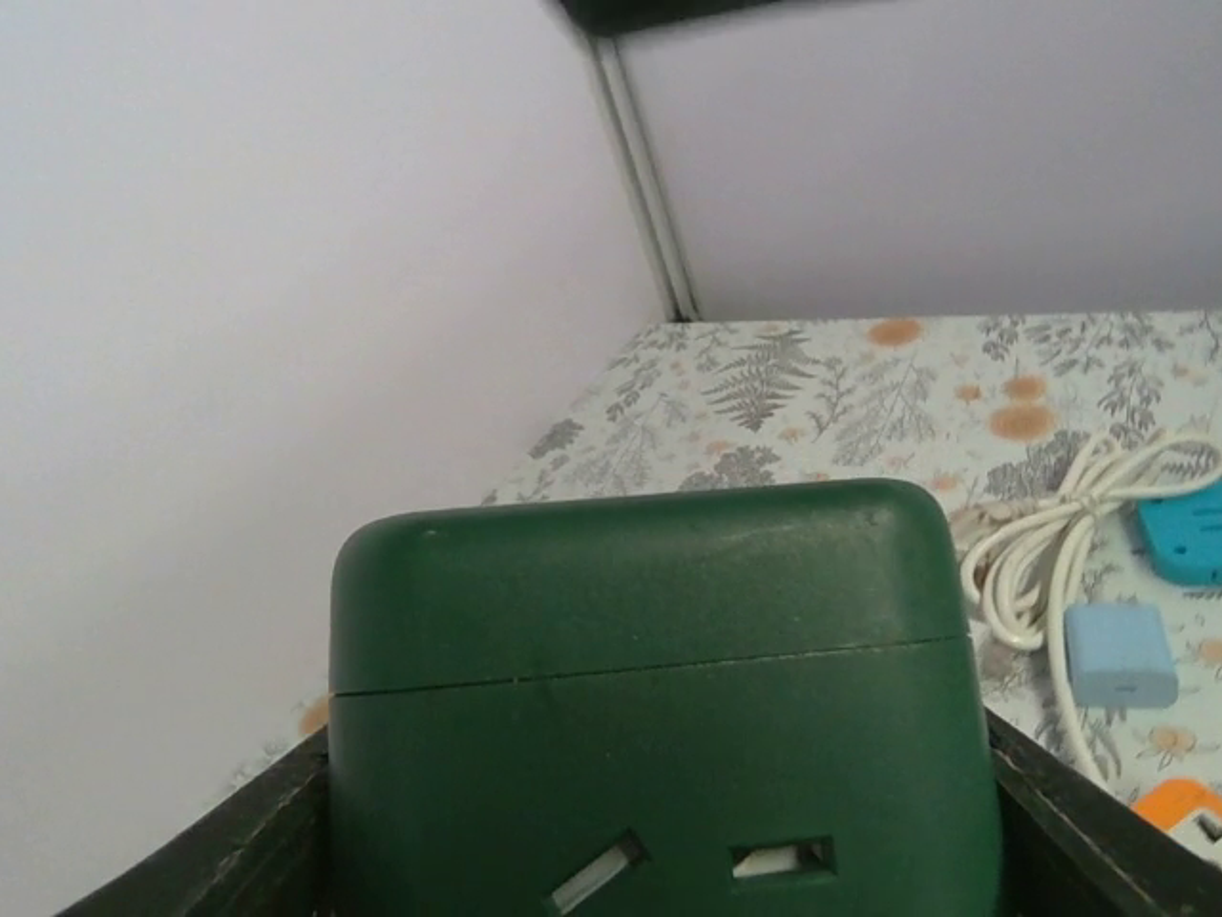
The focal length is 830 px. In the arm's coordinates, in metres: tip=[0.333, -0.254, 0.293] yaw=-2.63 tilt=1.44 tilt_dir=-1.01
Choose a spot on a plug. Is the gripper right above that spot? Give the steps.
Plug: at (1213, 545)
Where the gripper would land: below the image
Offset right in the image ~ 0.209 m
Offset up in the image ~ 0.269 m
Image right, in the arm's axes = (cos(yaw), sin(yaw)) = (cos(-2.63), sin(-2.63)) = (-0.872, -0.490)
Image up, in the arm's axes = (-sin(yaw), cos(yaw)) = (0.490, -0.872)
Move = offset right * image right + offset up * image up = 0.209 * (-0.872, -0.490) + 0.269 * (0.490, -0.872) = (-0.050, -0.337) m
New position = tip + move = (0.333, -0.254) + (-0.050, -0.337) = (0.283, -0.591) m
Length of the move = sqrt((-0.050)**2 + (-0.337)**2) = 0.341 m
Lined up (within 0.02 m)? 0.341 >= 0.02, so no
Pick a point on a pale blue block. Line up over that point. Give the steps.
Pale blue block: at (1117, 654)
Where the gripper would land: below the image
Offset right in the image ~ 0.134 m
Offset up in the image ~ 0.207 m
Image right, in the arm's axes = (cos(yaw), sin(yaw)) = (cos(-2.63), sin(-2.63)) = (-0.872, -0.490)
Image up, in the arm's axes = (-sin(yaw), cos(yaw)) = (0.490, -0.872)
Move = offset right * image right + offset up * image up = 0.134 * (-0.872, -0.490) + 0.207 * (0.490, -0.872) = (-0.015, -0.246) m
New position = tip + move = (0.333, -0.254) + (-0.015, -0.246) = (0.318, -0.500) m
Length of the move = sqrt((-0.015)**2 + (-0.246)**2) = 0.246 m
Lined up before moving (within 0.02 m)? 0.246 >= 0.02, so no
